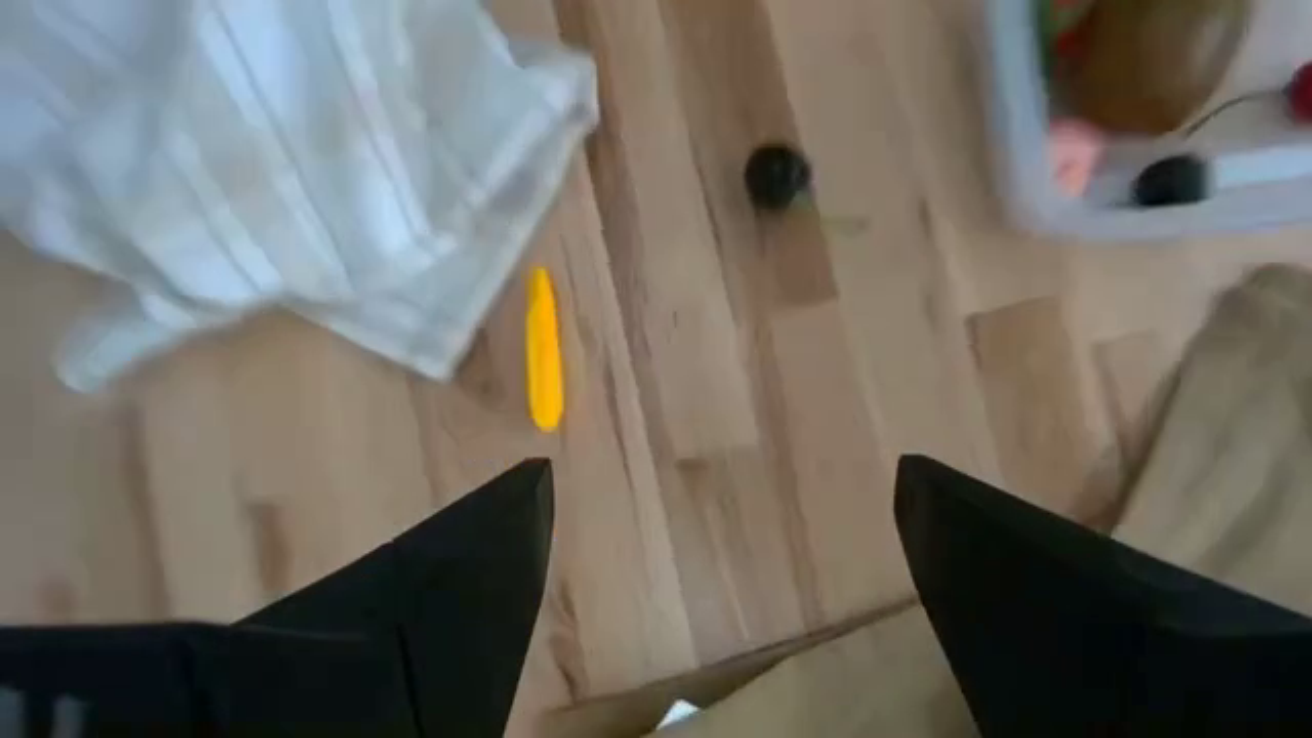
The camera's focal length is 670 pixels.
How far away from the viewer does the dark berry located at (775, 173) sit?
Roughly 0.255 meters.
width of the dark berry located at (775, 173)?
Roughly 0.025 meters.
How far does the white checked cloth located at (275, 152) sit from the dark berry located at (775, 173)?
Roughly 0.187 meters.
